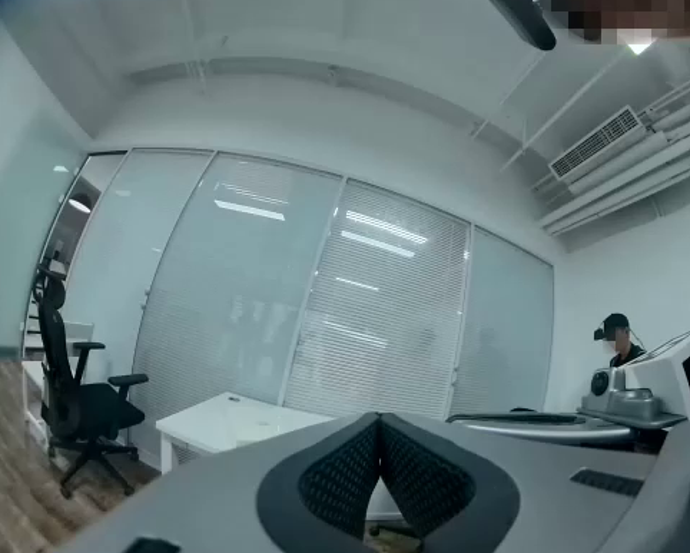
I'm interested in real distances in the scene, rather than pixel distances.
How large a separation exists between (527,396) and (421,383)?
1022 millimetres

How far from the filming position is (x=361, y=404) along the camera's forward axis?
3.746ft

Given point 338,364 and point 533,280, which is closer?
point 338,364

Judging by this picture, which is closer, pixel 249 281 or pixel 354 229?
pixel 249 281

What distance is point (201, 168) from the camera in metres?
1.51

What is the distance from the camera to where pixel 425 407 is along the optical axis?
1.16m

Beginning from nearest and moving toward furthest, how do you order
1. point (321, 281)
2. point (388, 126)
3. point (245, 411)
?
1. point (245, 411)
2. point (321, 281)
3. point (388, 126)

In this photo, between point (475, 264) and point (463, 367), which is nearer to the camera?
point (463, 367)

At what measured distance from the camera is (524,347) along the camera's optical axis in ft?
4.37

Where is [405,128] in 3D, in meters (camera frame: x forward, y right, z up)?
(1.832, 0.528, 1.420)

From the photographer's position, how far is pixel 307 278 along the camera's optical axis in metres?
1.35

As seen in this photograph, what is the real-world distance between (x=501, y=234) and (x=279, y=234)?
1.78 metres

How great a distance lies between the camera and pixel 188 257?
1.31 m

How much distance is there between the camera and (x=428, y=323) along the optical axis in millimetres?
1333

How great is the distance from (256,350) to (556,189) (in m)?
3.37

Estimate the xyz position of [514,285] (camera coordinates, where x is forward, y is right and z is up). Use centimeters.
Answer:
(148.6, 140.9, -3.9)

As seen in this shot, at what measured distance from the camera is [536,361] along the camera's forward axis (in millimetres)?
1302

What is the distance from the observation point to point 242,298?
127.4 centimetres

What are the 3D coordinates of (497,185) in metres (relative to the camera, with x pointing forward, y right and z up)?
(1.794, 1.470, 0.961)

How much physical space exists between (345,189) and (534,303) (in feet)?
6.08

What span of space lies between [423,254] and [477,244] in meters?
0.52

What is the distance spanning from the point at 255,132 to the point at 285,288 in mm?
1365

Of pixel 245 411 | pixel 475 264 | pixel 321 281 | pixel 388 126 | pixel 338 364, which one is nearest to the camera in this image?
pixel 245 411
